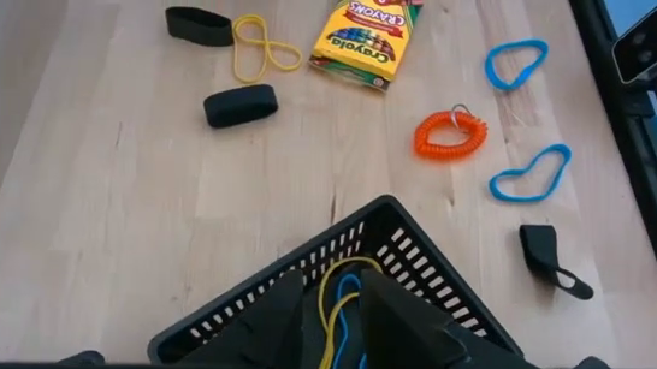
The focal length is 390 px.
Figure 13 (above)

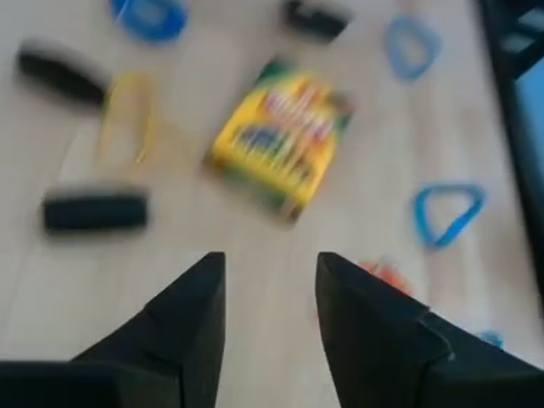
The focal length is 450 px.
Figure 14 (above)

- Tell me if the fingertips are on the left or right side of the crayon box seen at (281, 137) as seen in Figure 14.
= left
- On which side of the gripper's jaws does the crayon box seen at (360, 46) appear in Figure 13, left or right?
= right
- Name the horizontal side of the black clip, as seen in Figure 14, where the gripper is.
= right
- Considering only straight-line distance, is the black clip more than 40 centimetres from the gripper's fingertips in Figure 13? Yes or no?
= No
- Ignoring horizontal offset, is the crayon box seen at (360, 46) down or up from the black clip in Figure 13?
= up
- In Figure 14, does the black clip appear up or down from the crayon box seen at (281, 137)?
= down
